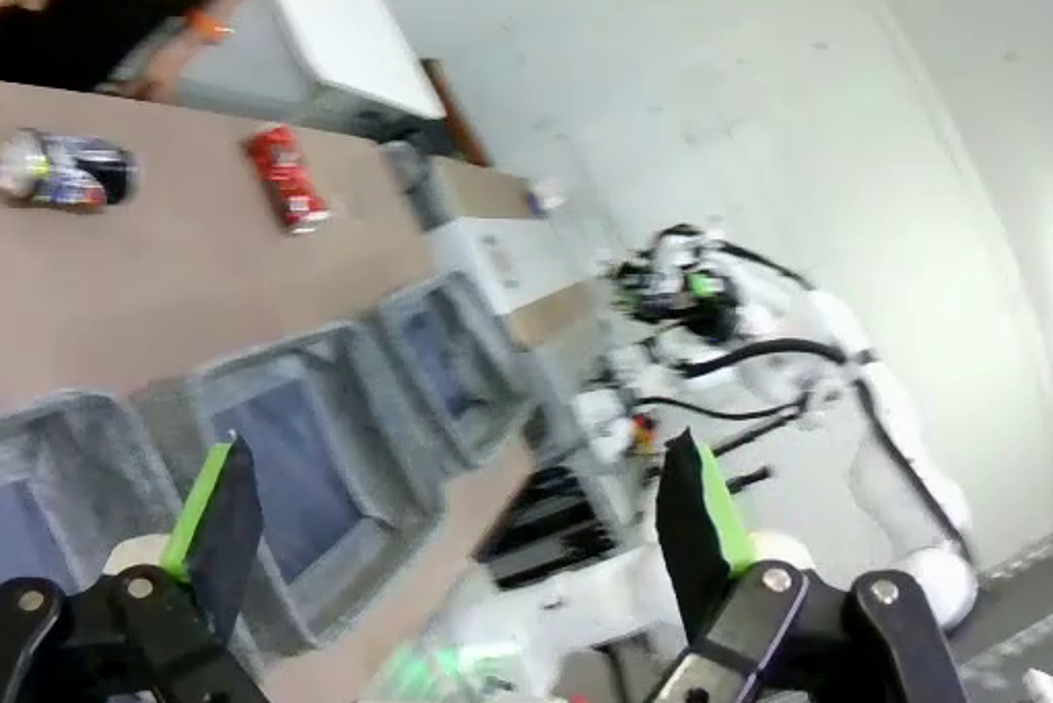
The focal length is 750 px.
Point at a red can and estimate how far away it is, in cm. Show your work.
Location: (273, 149)
Edges: (264, 130), (313, 227)
Apparent size = √((313 - 264)² + (227 - 130)²) = 109 px
Actual size ≈ 12.8 cm
Distance from the camera = focal length · actual size / apparent size = 750 · 12.8 / 109 = 88.1 cm
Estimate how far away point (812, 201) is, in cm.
324.2
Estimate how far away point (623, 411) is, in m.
2.12
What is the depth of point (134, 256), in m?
0.61
